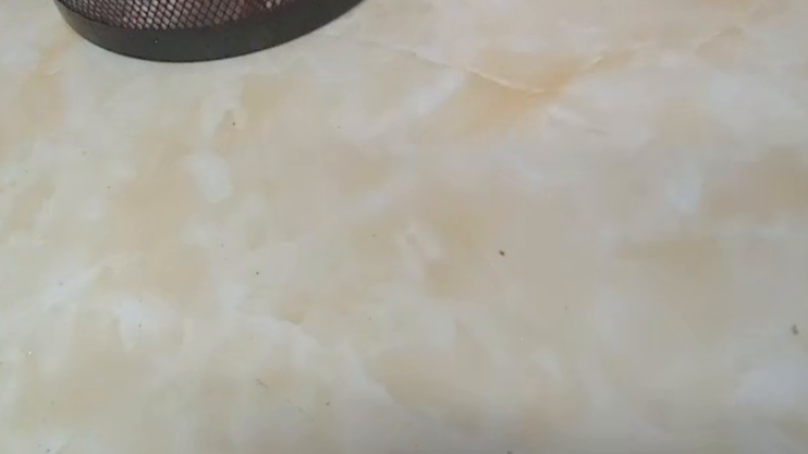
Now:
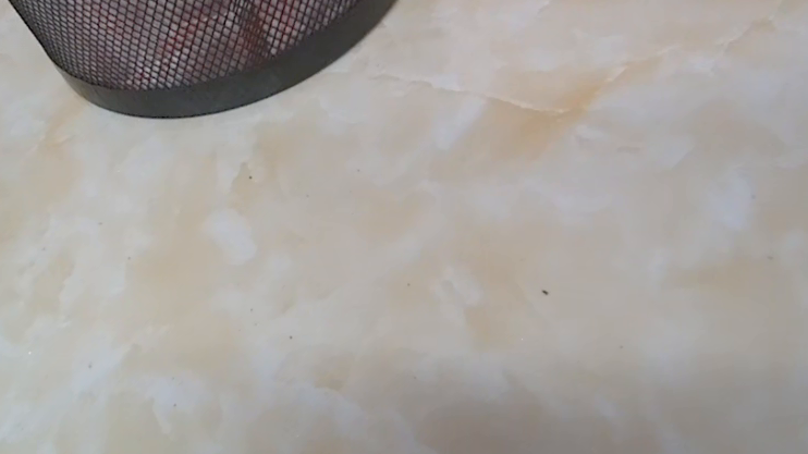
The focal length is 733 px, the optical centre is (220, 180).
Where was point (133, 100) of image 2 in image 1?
[127, 40]
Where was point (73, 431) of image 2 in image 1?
[39, 341]
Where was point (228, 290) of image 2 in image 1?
[201, 225]
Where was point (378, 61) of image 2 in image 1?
[368, 28]
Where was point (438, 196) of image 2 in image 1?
[411, 157]
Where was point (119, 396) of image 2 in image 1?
[86, 313]
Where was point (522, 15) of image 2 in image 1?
[510, 0]
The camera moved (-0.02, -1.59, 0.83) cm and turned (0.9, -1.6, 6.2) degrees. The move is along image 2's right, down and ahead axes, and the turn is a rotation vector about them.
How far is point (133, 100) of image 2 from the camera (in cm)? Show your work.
Same point in image 1: (127, 40)
Lens distortion: small, but non-square pixels can throw off triangulation
Depth ≈ 31.0 cm
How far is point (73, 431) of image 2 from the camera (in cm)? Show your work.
Same point in image 1: (39, 341)
Lens distortion: small, but non-square pixels can throw off triangulation
Depth ≈ 23.9 cm
